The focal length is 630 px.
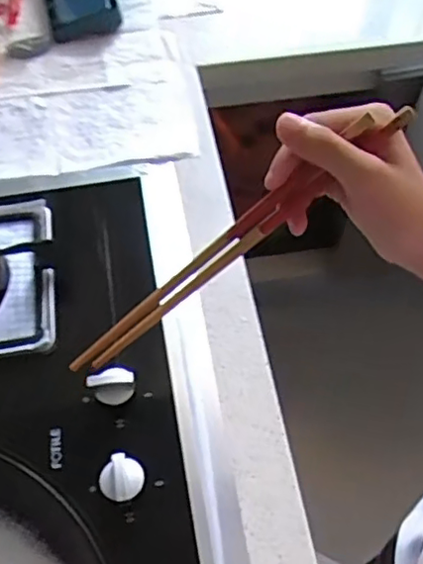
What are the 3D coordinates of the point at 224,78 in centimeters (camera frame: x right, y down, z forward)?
(2.0, -30.8, 97.2)

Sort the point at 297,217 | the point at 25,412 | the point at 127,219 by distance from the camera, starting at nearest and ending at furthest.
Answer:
1. the point at 297,217
2. the point at 25,412
3. the point at 127,219

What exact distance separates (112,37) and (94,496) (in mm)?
674

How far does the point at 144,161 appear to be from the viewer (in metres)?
0.830

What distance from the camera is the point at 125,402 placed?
63.3cm

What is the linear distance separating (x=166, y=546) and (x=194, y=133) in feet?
1.753

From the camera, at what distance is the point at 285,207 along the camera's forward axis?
36.5cm

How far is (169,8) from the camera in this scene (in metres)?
1.007

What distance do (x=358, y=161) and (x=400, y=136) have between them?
33 millimetres

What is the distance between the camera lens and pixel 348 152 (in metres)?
0.339

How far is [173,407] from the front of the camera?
64.8cm

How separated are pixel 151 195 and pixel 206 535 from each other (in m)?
0.422

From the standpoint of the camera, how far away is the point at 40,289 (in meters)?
0.718

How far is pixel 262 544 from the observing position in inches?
22.39

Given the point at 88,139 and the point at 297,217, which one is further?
the point at 88,139

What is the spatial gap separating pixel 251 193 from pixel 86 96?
1.832 feet

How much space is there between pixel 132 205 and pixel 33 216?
0.404 ft

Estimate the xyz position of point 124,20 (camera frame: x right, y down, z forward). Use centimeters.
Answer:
(-13.1, -39.4, 97.3)

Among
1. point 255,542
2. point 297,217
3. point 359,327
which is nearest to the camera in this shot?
point 297,217

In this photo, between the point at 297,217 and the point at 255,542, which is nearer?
the point at 297,217

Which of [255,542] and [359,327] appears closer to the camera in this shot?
[255,542]

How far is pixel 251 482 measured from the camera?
60.4 centimetres

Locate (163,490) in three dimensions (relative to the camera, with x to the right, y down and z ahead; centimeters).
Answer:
(-4.5, 20.0, 59.7)
